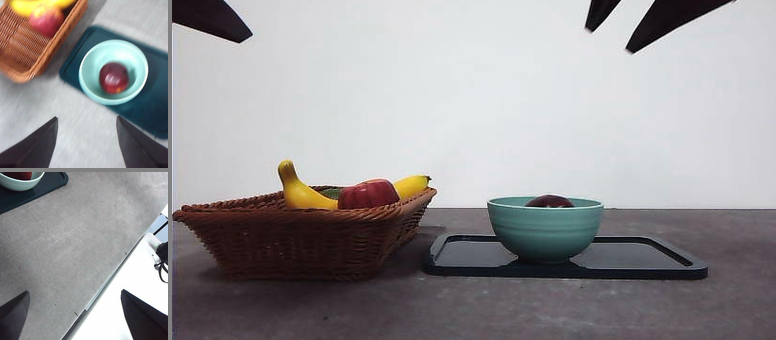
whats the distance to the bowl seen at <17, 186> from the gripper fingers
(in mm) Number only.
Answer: 283
